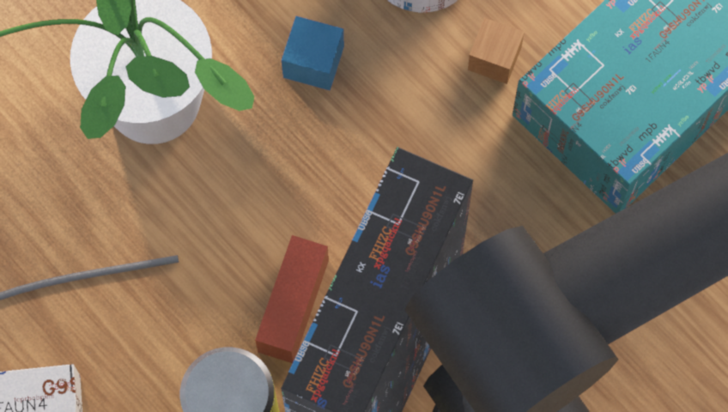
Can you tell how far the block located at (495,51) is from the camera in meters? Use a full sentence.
The distance from the camera to the block located at (495,51) is 1.66 metres.

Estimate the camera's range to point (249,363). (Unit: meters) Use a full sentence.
The estimated depth of point (249,363) from the camera is 1.49 metres.

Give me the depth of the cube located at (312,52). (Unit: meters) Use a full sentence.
The depth of the cube located at (312,52) is 1.65 metres.

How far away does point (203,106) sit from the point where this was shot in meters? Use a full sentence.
The camera sees point (203,106) at a depth of 1.68 metres.

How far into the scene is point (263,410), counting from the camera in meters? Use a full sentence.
The camera sees point (263,410) at a depth of 1.48 metres.

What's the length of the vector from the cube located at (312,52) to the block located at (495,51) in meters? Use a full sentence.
The distance of the cube located at (312,52) from the block located at (495,51) is about 0.14 metres.

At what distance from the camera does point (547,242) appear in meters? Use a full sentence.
Point (547,242) sits 1.65 metres from the camera.

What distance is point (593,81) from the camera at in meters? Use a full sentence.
The z-distance from the camera to point (593,81) is 1.60 metres.

